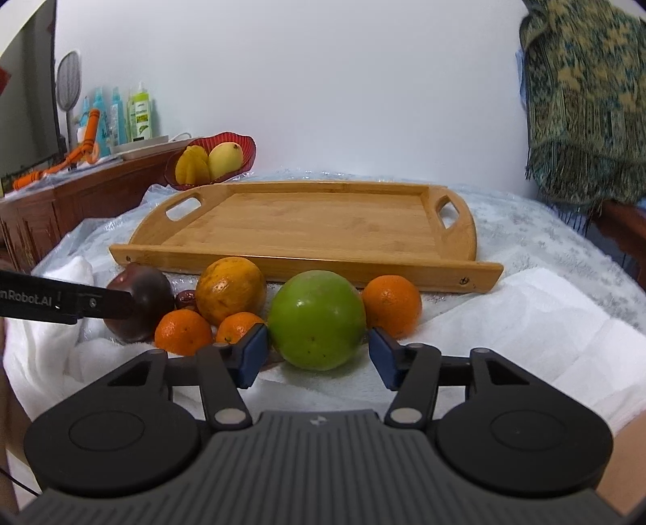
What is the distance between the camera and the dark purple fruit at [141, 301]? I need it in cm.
18.7 centimetres
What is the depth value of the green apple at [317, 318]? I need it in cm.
14.9 centimetres
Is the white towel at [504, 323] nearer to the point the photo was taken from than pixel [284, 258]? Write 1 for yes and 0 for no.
1
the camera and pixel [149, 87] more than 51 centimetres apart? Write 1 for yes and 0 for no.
1
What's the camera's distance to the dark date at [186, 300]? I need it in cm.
21.3 centimetres
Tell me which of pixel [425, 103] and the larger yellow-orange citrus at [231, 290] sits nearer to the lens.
The larger yellow-orange citrus at [231, 290]
